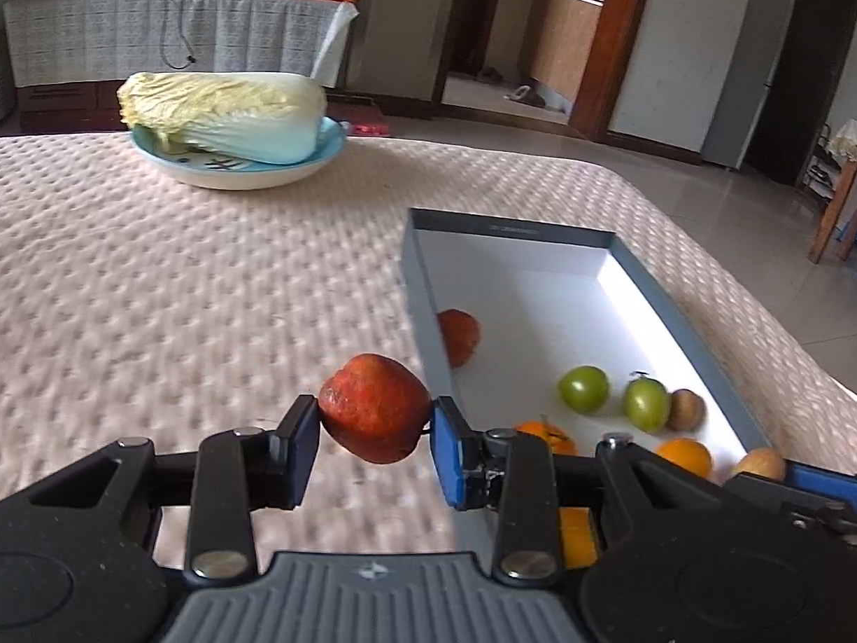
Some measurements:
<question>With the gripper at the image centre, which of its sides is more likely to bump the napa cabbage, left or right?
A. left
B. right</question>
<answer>A</answer>
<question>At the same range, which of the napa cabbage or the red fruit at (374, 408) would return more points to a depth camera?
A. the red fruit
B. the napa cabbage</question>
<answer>B</answer>
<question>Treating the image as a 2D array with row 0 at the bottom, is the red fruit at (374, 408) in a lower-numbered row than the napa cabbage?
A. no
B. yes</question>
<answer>B</answer>
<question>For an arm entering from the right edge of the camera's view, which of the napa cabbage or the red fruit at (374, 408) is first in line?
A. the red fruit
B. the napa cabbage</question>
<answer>A</answer>
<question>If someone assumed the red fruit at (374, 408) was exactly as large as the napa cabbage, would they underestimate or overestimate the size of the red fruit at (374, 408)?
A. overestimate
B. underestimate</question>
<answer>A</answer>
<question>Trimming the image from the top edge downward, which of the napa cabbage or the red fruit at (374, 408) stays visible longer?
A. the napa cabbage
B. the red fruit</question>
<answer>B</answer>
